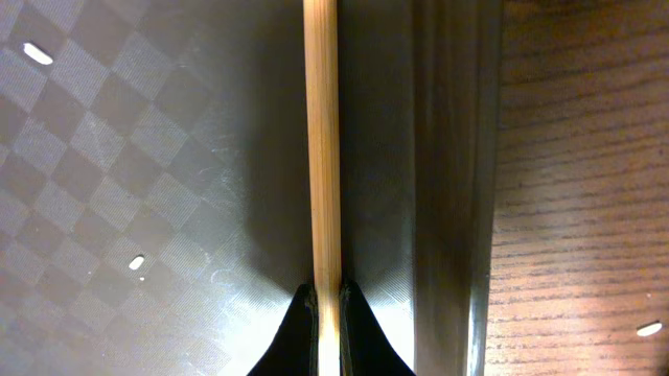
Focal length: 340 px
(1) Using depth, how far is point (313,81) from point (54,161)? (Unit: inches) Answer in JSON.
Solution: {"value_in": 3.0}
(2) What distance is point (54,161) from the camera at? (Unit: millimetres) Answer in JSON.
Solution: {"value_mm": 94}
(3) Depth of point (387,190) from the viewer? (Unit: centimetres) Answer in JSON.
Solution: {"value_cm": 8.8}
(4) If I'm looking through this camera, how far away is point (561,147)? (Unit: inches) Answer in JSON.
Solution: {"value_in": 3.3}
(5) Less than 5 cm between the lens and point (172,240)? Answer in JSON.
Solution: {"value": false}
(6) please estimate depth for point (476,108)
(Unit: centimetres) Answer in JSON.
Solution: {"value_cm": 8.2}
